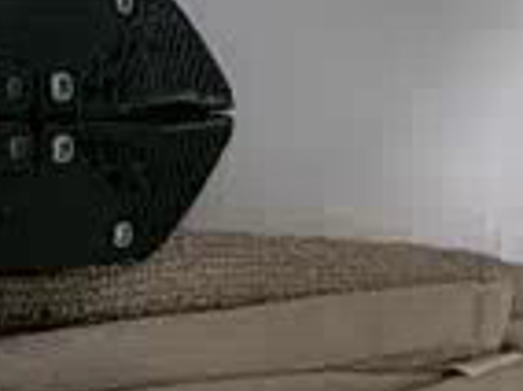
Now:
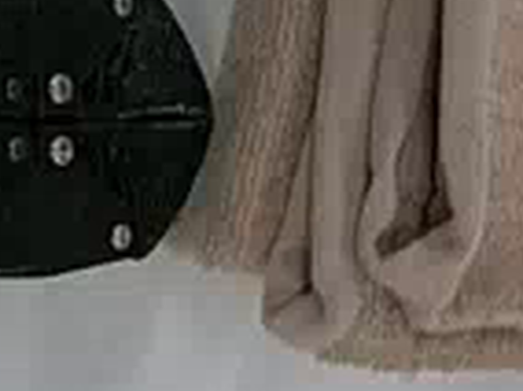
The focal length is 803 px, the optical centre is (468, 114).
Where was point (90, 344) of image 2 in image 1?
out of view
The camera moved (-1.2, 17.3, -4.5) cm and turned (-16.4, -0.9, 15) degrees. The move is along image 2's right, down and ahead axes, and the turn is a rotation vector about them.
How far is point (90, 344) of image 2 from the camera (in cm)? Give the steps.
Match in image 1: out of view, so can't triangulate
Depth ~ 19.1 cm
